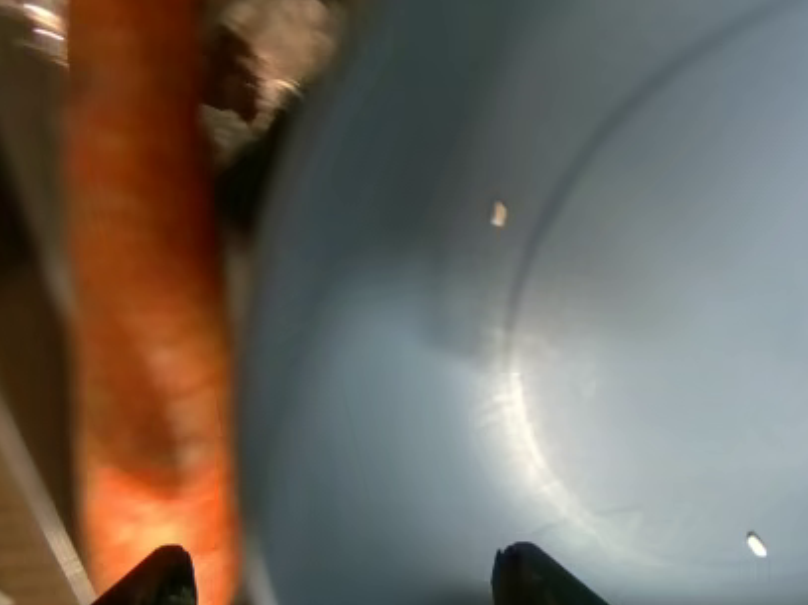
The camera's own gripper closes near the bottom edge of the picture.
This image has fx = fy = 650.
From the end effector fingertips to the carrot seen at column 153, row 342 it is 4.4 cm.
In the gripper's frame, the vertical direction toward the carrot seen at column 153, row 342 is up.
